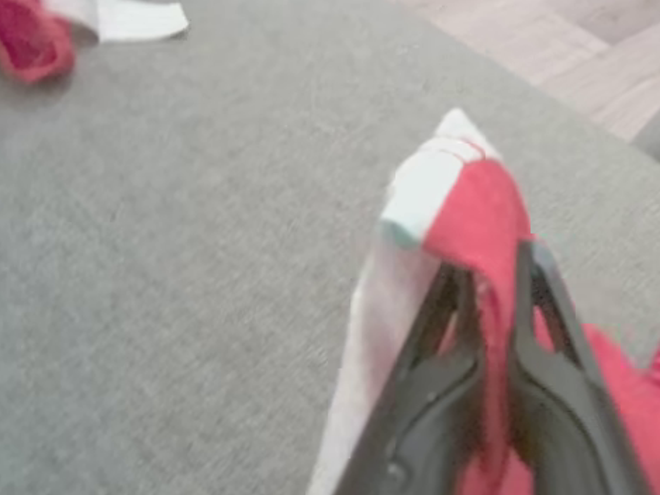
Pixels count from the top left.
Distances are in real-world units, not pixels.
The estimated distance from point (96, 279) to point (448, 298) is 13.5 cm.
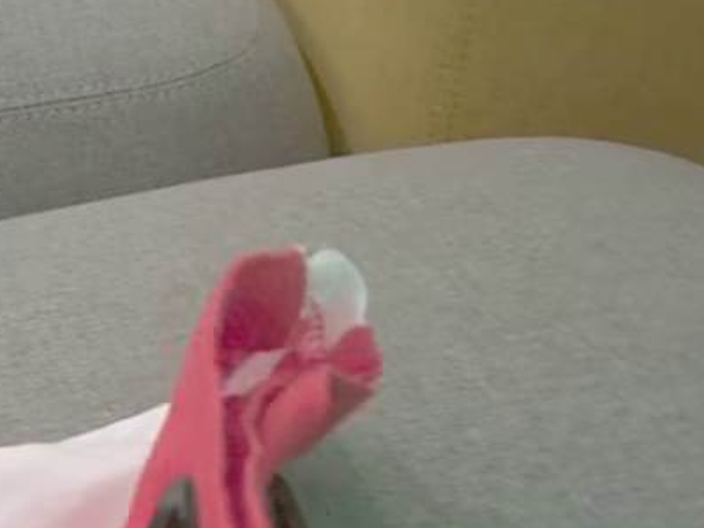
The estimated distance from point (452, 491) to point (514, 498) is 1.3 cm.
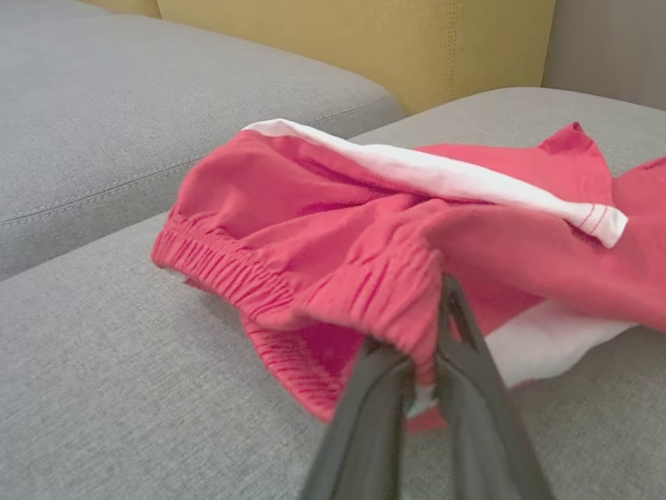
The estimated distance from point (113, 474) to point (8, 227) is 36.9 cm.
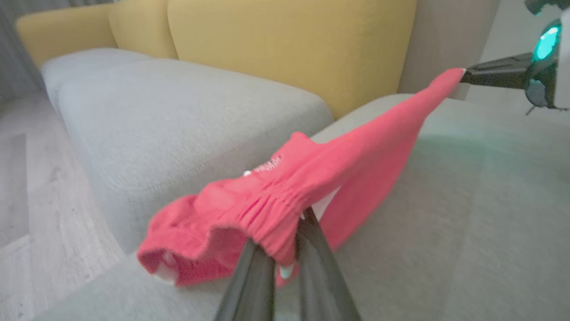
The estimated distance from point (518, 132) to point (181, 167) is 55.8 cm.
